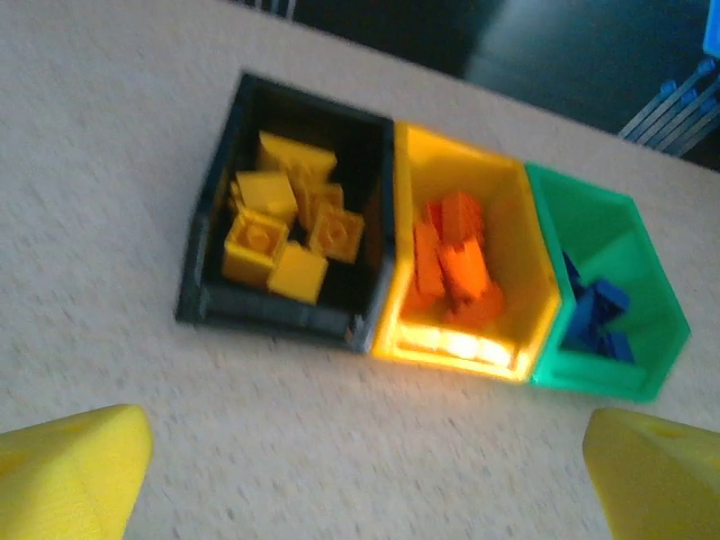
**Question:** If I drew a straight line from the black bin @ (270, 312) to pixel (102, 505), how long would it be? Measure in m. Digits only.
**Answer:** 0.189

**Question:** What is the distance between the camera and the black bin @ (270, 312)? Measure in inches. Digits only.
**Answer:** 10.5

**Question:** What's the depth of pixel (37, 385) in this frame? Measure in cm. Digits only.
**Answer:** 23.8

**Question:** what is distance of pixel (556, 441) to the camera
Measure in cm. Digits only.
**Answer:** 33.0

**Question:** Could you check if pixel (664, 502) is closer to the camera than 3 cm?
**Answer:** Nope

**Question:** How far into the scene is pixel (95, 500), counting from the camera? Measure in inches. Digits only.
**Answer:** 3.0

